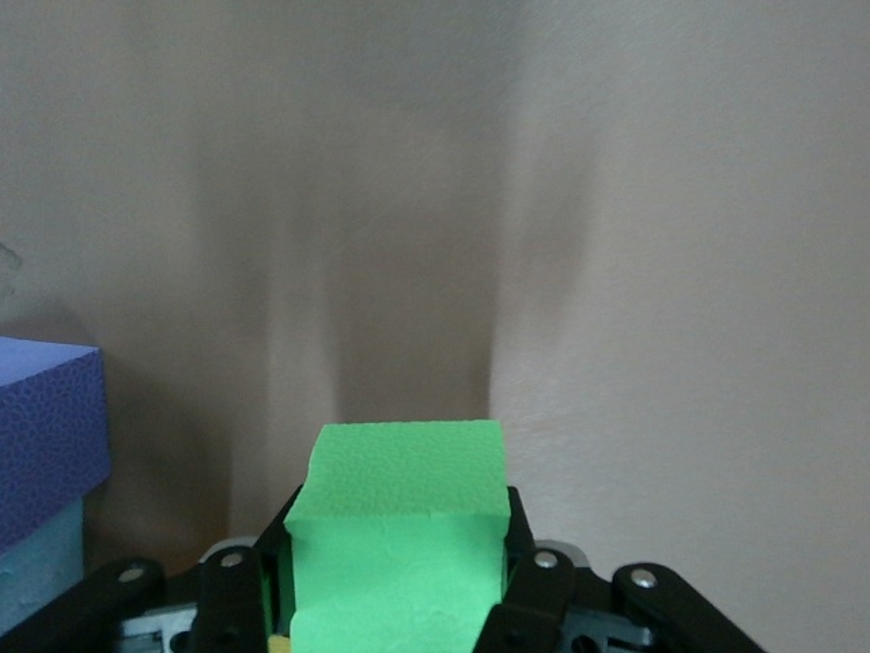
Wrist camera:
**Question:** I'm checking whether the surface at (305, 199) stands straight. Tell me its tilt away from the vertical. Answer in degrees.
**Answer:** Approx. 90 degrees.

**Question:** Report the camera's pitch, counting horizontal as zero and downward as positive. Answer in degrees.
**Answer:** Approx. 76 degrees.

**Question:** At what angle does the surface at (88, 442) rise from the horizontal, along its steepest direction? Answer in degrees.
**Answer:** Approx. 89 degrees.

